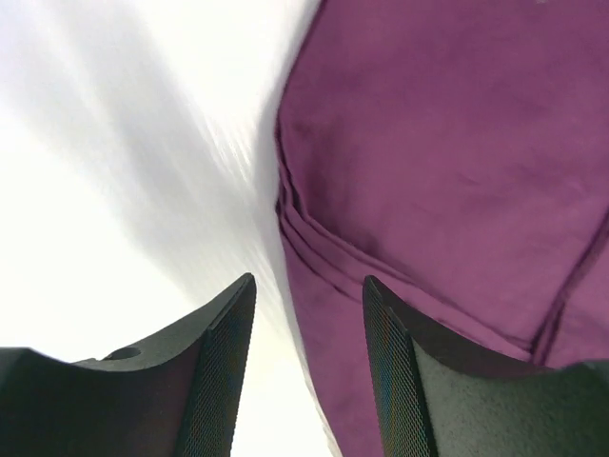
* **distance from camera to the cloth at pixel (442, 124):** 17.1 cm
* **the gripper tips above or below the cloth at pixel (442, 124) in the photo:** below
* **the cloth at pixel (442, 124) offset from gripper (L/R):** right by 6.2 cm
